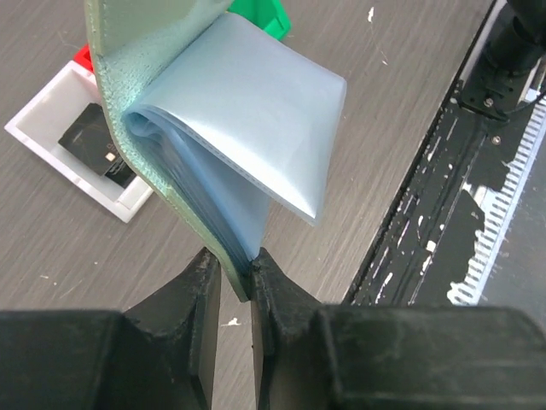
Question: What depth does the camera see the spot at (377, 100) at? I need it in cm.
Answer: 53.6 cm

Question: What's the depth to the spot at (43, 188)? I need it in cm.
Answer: 47.2 cm

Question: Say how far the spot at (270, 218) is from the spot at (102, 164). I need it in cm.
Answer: 22.6 cm

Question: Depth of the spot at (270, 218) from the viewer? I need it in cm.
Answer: 47.4 cm

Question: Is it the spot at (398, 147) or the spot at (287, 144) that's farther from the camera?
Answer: the spot at (398, 147)

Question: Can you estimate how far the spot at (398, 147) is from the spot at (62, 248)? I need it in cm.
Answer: 46.3 cm

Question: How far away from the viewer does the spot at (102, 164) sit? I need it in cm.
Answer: 45.2 cm

